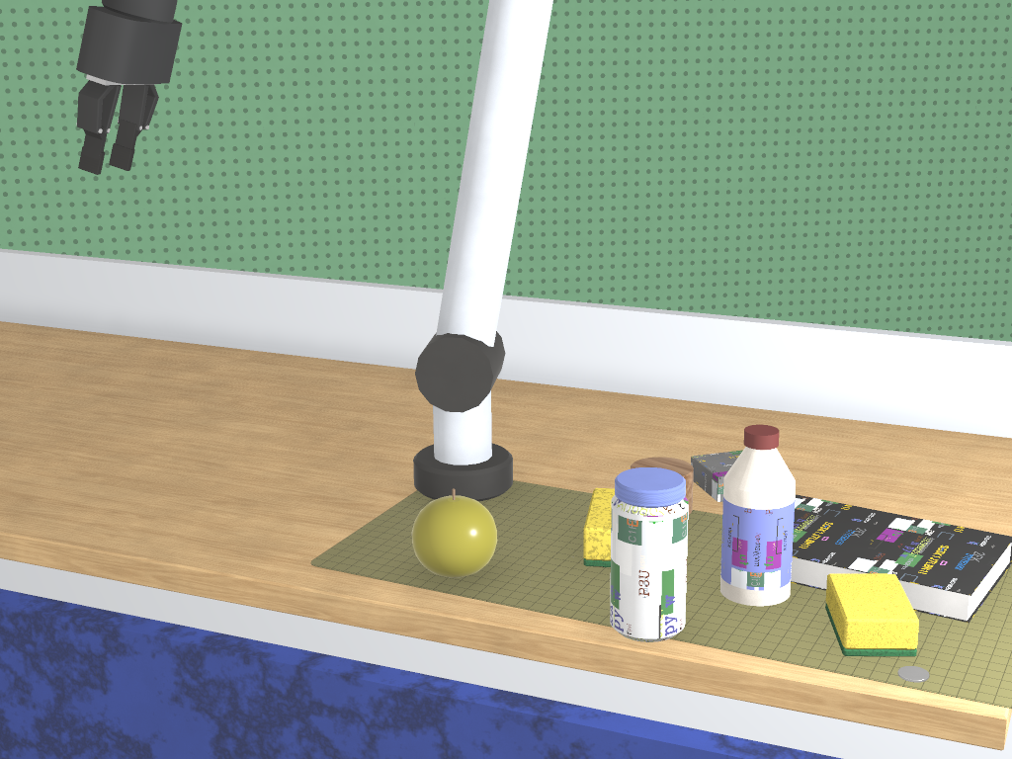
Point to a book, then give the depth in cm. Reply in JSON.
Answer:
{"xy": [902, 549], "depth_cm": 136.3}

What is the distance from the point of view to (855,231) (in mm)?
3958

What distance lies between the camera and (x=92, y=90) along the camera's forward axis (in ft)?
4.861

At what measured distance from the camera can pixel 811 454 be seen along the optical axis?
1.690m

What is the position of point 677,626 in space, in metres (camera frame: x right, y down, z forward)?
(0.143, 0.206, 1.249)

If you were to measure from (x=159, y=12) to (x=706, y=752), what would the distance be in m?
0.993

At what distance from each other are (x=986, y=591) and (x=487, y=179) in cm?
60.5

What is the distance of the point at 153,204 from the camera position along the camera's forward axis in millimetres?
3651

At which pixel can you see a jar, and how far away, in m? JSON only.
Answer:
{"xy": [648, 553], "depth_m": 1.220}

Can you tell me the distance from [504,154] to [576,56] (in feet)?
7.629

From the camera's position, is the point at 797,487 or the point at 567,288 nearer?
the point at 797,487

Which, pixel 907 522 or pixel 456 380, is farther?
pixel 456 380

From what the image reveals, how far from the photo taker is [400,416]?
6.017 feet

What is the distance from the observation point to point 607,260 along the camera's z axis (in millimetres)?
3873

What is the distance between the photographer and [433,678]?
0.892m

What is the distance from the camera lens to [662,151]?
381.4cm

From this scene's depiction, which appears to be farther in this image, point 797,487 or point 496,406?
point 496,406

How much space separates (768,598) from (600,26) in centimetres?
261.2

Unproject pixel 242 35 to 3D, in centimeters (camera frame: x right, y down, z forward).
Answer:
(-62.7, -82.0, 357.1)
